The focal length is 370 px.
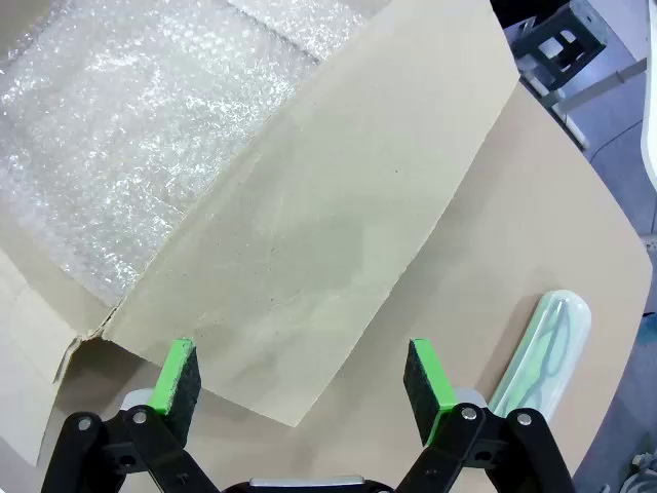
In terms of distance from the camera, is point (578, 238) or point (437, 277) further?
point (578, 238)

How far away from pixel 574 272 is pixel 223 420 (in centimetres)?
34.0

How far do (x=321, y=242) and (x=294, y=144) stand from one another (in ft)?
0.168

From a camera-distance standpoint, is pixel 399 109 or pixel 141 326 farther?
pixel 399 109

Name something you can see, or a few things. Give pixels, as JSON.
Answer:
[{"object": "mint green glasses case", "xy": [543, 354]}]

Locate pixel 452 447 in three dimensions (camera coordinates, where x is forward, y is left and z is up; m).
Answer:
(0.079, -0.030, -0.047)

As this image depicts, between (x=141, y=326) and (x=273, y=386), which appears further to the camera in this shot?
(x=273, y=386)

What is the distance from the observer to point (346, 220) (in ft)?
0.622

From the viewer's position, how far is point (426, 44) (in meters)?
0.194

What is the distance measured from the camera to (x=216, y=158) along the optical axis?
229 millimetres

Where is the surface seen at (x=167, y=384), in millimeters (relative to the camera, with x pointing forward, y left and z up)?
(103, 50, -41)

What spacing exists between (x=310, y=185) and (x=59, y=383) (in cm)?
14.7

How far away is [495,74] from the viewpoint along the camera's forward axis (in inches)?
10.02

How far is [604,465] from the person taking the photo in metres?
1.416

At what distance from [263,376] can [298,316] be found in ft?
0.119

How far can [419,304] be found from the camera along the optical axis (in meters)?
0.266

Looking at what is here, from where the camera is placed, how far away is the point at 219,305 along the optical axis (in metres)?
0.156

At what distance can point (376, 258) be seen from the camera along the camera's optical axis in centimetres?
21.1
